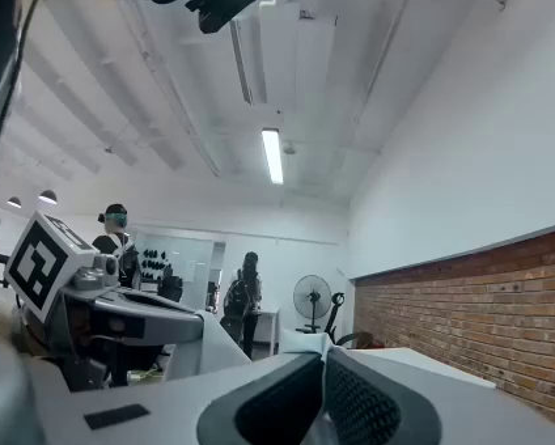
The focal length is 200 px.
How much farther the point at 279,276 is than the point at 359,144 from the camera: 1.26 metres.
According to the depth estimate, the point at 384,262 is 2.03 metres from the camera.
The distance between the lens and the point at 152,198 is 4.76 metres.
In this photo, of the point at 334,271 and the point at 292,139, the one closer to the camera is the point at 292,139.
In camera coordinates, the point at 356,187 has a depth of 3.68 metres.
